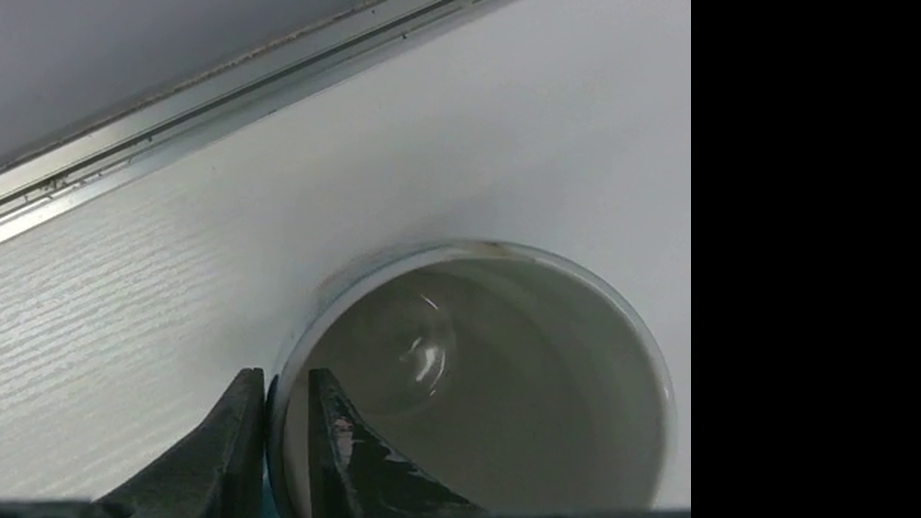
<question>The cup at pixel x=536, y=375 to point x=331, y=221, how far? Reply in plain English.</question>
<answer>The real-world distance between the cup at pixel x=536, y=375 and point x=331, y=221 is approximately 3.7 inches.</answer>
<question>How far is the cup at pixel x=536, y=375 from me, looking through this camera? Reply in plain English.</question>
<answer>In this image, the depth of the cup at pixel x=536, y=375 is roughly 6.6 inches.</answer>
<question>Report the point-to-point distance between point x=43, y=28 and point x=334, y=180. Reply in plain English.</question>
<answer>The distance from point x=43, y=28 to point x=334, y=180 is 4.1 inches.</answer>
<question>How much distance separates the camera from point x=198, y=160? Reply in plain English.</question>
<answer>The scene depth at point x=198, y=160 is 8.8 inches.</answer>
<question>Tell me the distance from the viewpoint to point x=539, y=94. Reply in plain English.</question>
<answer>From where the picture was taken, point x=539, y=94 is about 9.6 inches away.</answer>
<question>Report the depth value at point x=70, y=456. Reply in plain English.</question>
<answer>The z-distance from the camera to point x=70, y=456 is 8.4 inches.</answer>
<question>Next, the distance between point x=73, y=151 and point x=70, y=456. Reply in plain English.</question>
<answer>From point x=73, y=151 to point x=70, y=456 it is 4.4 inches.</answer>
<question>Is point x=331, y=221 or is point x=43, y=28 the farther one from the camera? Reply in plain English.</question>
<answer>Comparing how far point x=331, y=221 and point x=43, y=28 are from the camera, the farther is point x=331, y=221.</answer>
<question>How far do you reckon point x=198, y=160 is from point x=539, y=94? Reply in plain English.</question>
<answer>Point x=539, y=94 lies at a distance from point x=198, y=160 of about 4.9 inches.</answer>
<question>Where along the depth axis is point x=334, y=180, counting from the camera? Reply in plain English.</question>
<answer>Point x=334, y=180 has a depth from the camera of 9.1 inches.</answer>
